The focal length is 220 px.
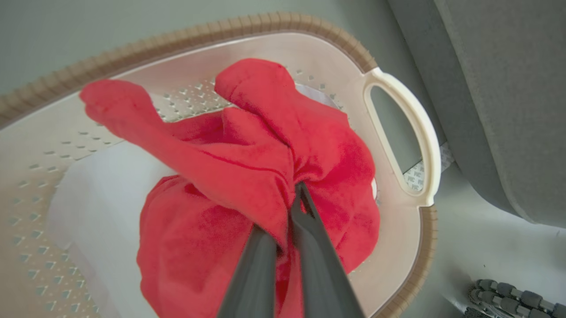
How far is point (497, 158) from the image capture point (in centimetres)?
25.9

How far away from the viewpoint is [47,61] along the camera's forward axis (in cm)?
23.0

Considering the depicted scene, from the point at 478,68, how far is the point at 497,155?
11.0 cm

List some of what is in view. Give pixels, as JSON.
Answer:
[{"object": "red garment", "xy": [239, 168]}]

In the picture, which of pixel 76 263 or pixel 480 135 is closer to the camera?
pixel 76 263

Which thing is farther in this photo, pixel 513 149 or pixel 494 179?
pixel 494 179

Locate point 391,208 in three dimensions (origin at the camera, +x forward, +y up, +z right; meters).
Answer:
(0.190, -0.036, 0.096)

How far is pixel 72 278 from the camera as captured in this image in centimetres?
17.5

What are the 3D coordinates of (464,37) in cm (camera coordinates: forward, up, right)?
(22.6, 14.4, 19.9)

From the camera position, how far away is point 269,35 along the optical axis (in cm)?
16.0

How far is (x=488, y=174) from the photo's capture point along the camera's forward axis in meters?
0.282

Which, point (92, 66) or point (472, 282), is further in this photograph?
point (472, 282)

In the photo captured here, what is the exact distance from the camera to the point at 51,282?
0.512 feet

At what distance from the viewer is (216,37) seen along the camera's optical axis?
0.145m

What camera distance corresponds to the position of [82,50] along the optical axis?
0.788 feet

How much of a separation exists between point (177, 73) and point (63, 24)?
22.2cm

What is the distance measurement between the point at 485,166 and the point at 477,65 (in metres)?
0.136

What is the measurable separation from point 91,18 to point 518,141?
1.689ft
